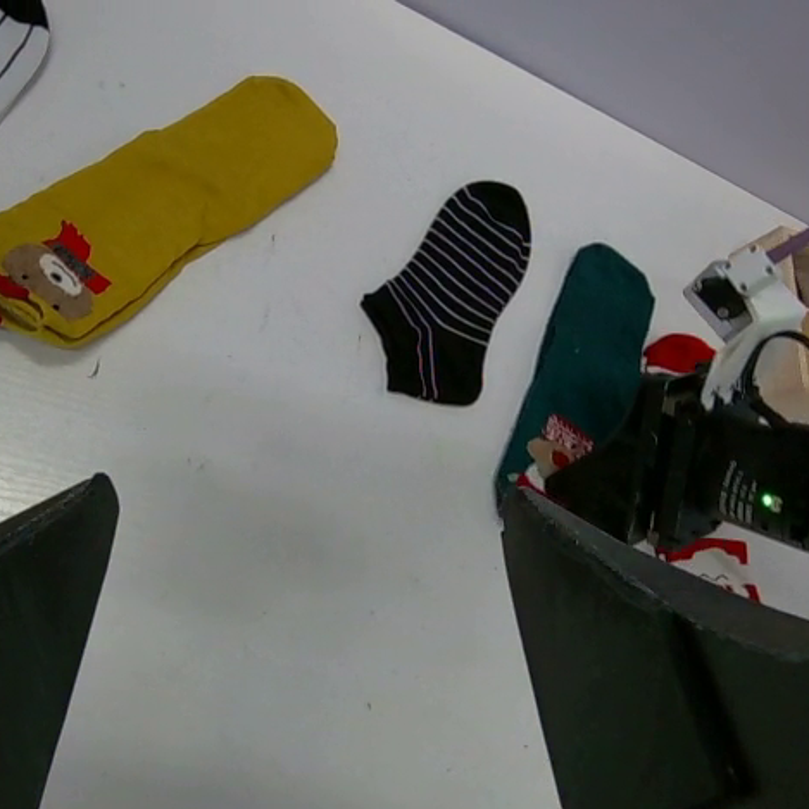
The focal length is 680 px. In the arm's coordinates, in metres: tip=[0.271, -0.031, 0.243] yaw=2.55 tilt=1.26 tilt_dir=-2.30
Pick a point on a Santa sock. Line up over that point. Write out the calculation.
Santa sock: pixel (583, 387)
Where the gripper would land: (145, 592)
Error right in the picture ≈ 0.294 m
Error up in the picture ≈ 0.161 m
Picture right, in the arm's axes = (cos(yaw), sin(yaw)) = (cos(2.55), sin(2.55)) = (-0.830, 0.558)
Picture up, in the arm's axes = (-sin(yaw), cos(yaw)) = (-0.558, -0.830)
Move = error right × picture right + error up × picture up = 0.294 × (-0.830, 0.558) + 0.161 × (-0.558, -0.830) = (-0.334, 0.030) m
Goal = tip + move = (0.271, -0.031) + (-0.334, 0.030) = (-0.063, -0.001) m
Length of the move = √((-0.334)² + 0.030²) = 0.335 m
Lined up before the move (within 0.02 m)? 0.335 ≥ 0.02, so no
